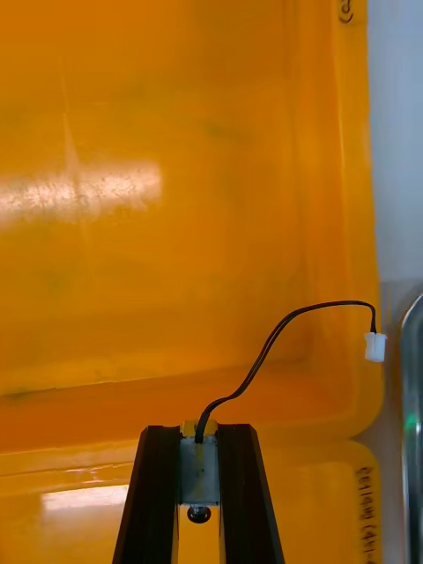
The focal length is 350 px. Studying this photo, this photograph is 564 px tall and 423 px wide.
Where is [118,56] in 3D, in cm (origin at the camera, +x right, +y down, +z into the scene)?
(-5.4, -14.0, 22.1)

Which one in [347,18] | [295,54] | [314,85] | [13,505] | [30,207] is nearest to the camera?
[347,18]

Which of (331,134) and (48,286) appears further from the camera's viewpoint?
(48,286)

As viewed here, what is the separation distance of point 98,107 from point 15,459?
0.224 m

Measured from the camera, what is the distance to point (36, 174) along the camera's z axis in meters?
0.235

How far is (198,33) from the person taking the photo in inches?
8.59

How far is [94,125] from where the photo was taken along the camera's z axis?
22.9 cm

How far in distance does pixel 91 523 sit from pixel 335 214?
12.08 inches

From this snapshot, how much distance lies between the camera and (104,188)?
0.775 feet

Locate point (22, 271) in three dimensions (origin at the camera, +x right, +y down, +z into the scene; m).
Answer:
(-0.130, -0.001, 0.247)

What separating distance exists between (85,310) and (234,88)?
0.184 meters

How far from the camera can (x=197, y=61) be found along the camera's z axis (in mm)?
221

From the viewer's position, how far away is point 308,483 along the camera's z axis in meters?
0.276

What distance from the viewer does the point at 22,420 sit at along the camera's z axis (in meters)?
0.235

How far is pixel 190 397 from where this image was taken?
0.234 meters

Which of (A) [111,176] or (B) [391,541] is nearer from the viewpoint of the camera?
(A) [111,176]

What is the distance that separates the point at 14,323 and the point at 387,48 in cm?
31.8

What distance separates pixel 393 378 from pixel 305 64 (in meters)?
0.227

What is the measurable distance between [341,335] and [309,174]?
10.3 cm

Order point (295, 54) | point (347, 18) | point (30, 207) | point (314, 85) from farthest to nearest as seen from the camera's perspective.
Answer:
1. point (30, 207)
2. point (295, 54)
3. point (314, 85)
4. point (347, 18)

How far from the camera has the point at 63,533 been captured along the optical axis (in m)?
0.287

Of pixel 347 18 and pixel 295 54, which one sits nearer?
pixel 347 18

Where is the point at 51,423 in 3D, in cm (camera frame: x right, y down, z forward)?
(-10.0, 9.9, 22.6)
